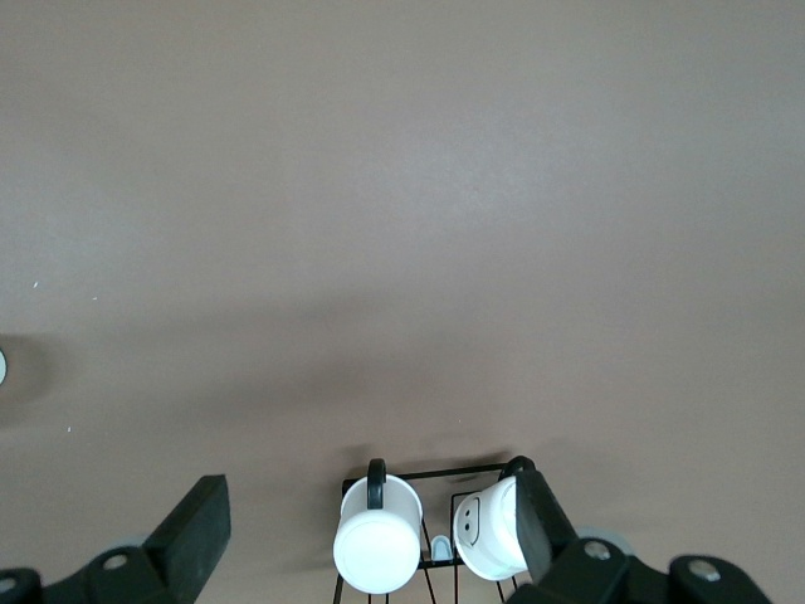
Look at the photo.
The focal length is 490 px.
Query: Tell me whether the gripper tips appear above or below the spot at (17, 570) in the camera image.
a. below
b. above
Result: b
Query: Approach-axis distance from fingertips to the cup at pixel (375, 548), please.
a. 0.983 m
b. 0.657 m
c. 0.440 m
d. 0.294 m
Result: d
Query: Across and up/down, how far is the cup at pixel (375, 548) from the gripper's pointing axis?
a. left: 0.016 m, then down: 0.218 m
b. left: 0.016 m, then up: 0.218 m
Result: a
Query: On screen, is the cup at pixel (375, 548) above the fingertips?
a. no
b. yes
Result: a
